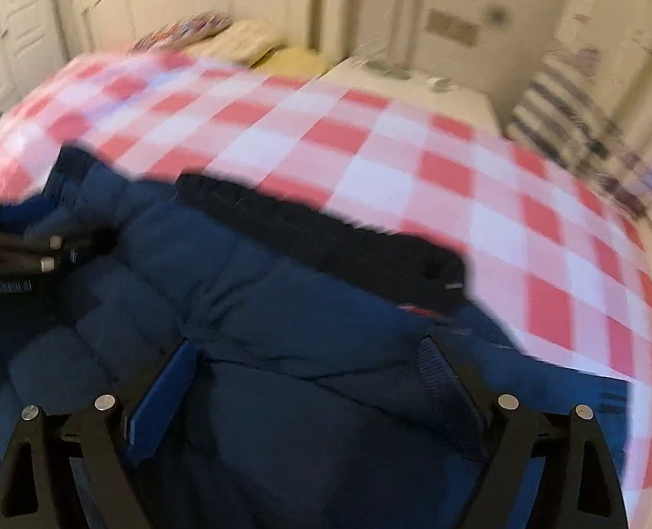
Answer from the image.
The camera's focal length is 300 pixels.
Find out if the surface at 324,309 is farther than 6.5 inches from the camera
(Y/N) N
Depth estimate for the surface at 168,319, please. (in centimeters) 12.2 centimeters
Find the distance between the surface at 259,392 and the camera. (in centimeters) 10.9 centimeters
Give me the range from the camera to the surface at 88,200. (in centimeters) 15.0 centimeters
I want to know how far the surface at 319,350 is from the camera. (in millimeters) 115 millimeters
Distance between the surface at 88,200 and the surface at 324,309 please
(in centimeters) 16.9 centimeters
